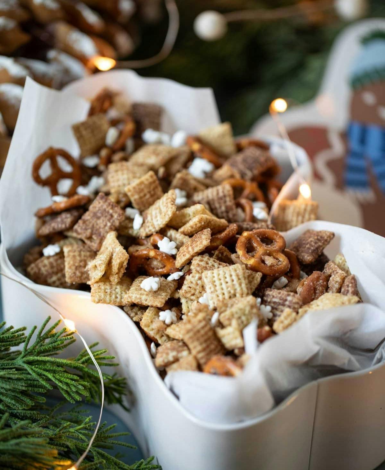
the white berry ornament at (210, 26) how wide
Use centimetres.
2.3 centimeters

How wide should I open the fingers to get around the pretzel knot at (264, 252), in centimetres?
2.7 centimeters

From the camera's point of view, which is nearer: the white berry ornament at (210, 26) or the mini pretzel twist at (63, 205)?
The mini pretzel twist

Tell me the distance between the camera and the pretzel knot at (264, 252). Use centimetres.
36.4 centimeters

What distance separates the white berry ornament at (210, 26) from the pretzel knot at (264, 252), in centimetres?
23.8 centimeters

